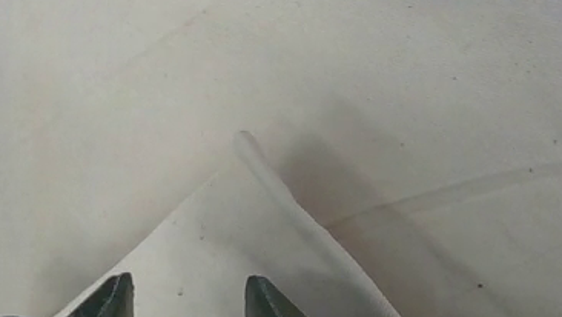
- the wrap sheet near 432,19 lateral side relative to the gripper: right
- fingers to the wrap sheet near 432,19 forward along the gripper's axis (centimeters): 5
